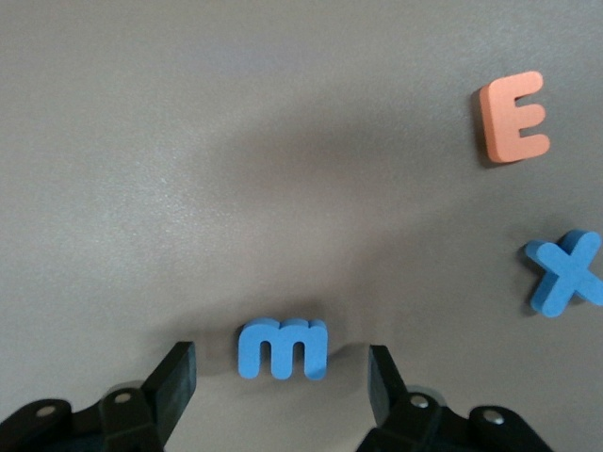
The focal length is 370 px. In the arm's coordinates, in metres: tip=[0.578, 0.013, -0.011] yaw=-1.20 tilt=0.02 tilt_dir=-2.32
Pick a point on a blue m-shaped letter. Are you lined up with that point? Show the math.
Blue m-shaped letter: at (283, 349)
Spot straight below the gripper: (281, 367)
Error right in the image ≈ 0.002 m
Error up in the image ≈ 0.014 m
Image right, in the arm's axes = (cos(yaw), sin(yaw)) = (cos(-1.20), sin(-1.20)) = (0.362, -0.932)
Image up, in the arm's axes = (-sin(yaw), cos(yaw)) = (0.932, 0.362)
Move = error right × image right + error up × image up = 0.002 × (0.362, -0.932) + 0.014 × (0.932, 0.362) = (0.014, 0.003) m
New position = tip + move = (0.578, 0.013) + (0.014, 0.003) = (0.592, 0.016) m
Length of the move = √(0.014² + 0.003²) = 0.014 m
Lined up (within 0.02 m)? 0.014 < 0.02, so yes
